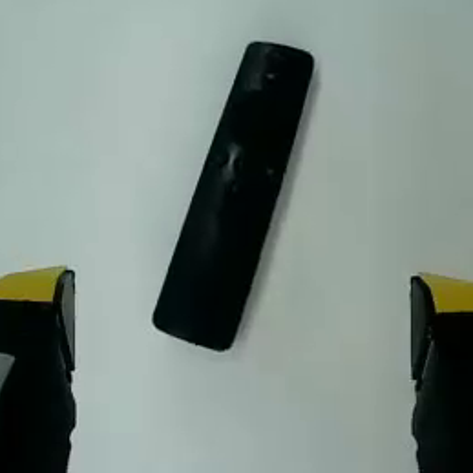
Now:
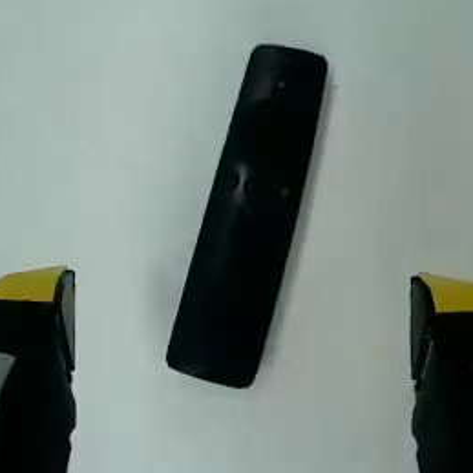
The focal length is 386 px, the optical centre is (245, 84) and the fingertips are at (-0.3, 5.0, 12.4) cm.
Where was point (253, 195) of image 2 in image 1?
[241, 172]
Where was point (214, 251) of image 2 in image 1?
[202, 233]
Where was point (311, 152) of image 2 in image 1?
[295, 139]
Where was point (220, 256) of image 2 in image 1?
[207, 238]
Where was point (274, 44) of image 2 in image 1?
[268, 41]
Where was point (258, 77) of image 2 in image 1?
[250, 70]
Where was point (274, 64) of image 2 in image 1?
[264, 59]
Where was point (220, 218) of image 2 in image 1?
[209, 197]
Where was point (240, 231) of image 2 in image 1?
[226, 207]
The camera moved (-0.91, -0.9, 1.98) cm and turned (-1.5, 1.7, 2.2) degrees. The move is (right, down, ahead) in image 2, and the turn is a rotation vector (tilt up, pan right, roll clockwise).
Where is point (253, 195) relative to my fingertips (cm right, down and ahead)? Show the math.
Same point in image 1: (241, 172)
Lens distortion: small
Without the rotation = (241, 172) rotated by (1.5, -1.7, -2.2) degrees = (233, 162)
Shift in y = 162 - 195 = -33 px
Pixels from centre = 162 - 84 = 78 px
Depth = (focal length × move down - pixels from centre × move ahead) / shift = (386 × (-0.9) - 78 × 1.98) / (-33) = (-347.4 - 154.44) / (-33) = -501.84 / (-33) = 15.2 cm
Right of the camera = (x - centre x) × depth / focal length = (253 - 245) × 15.2 / 386 = 0.3 cm
Down from the camera = (y - centre y) × depth / focal length = (195 - 84) × 15.2 / 386 = 4.4 cm
From the fingertips = (right, down, depth) - fingertips = (0.3, 4.4, 15.2) - (-0.3, 5.0, 12.4) = (0.6, -0.6, 2.8) cm
Between the fingers? no
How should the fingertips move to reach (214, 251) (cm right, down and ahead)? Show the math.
Same point in image 1: (202, 233)
Lens distortion: too large to triangulate
Depth by eye ≈ 14.4 cm
Right of the camera ≈ -1.2 cm
Down from the camera ≈ 6.6 cm
From the fingertips = (right, down, depth) - fingertips = (-1.2, 6.6, 14.4) - (-0.3, 5.0, 12.4) = (-0.9, 1.6, 2.0) cm
Between the fingers? no
